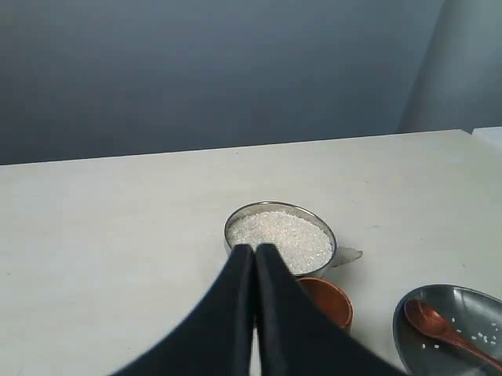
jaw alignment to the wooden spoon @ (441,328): 22.2 cm to the right; 26.1 cm down
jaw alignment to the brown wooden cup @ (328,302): 8.0 cm to the right; 19.9 cm down
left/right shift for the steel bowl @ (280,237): 3.8 cm to the right
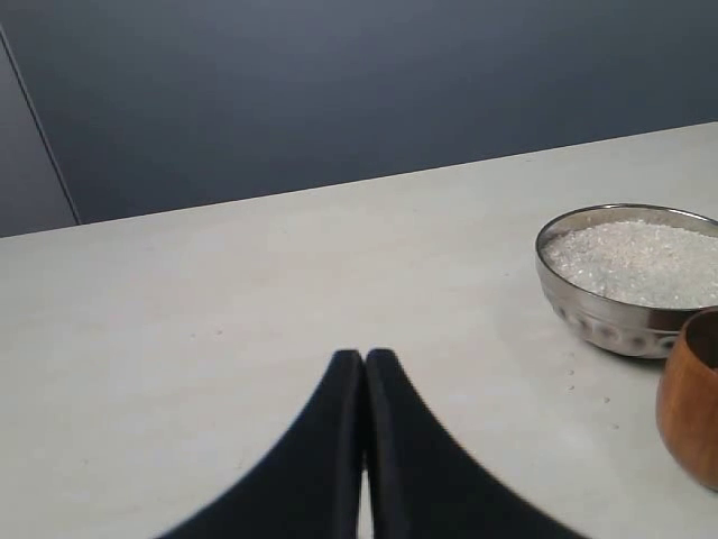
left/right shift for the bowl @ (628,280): 17.7 cm to the right
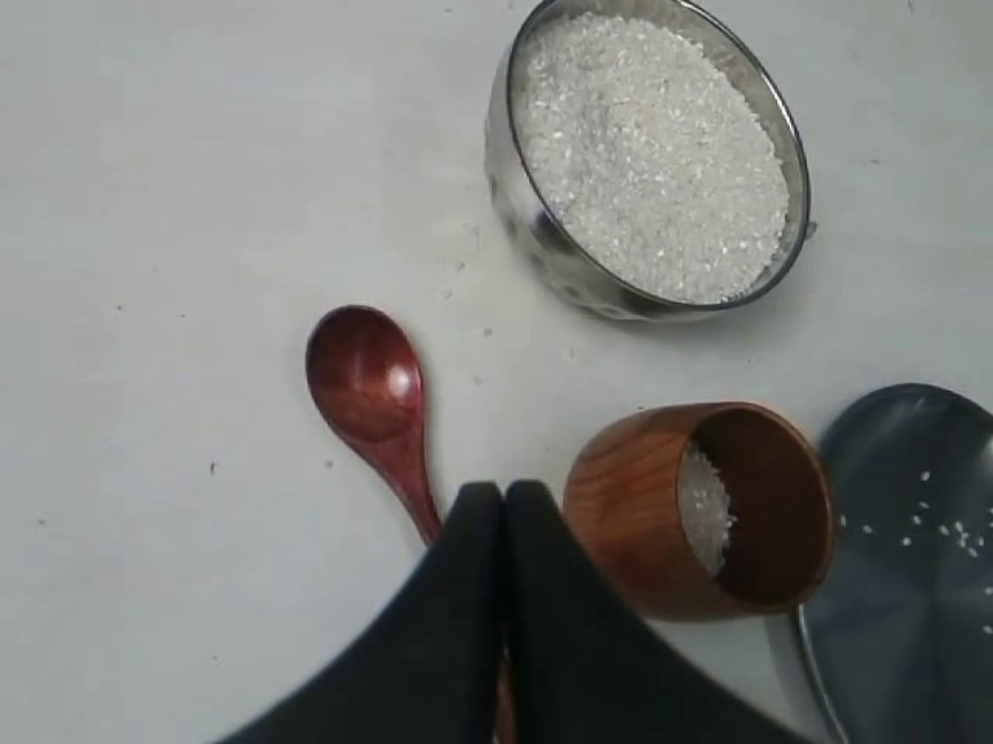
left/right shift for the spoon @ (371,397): 4.6 cm to the left
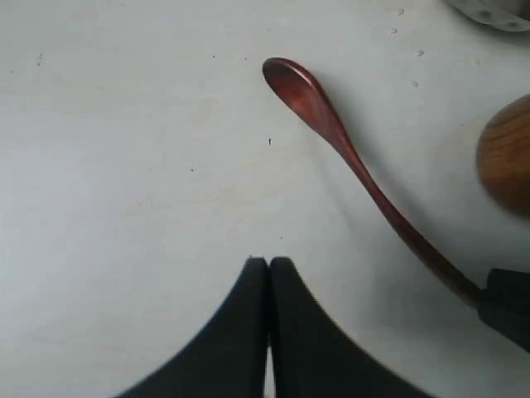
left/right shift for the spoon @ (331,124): 3.8 cm to the right
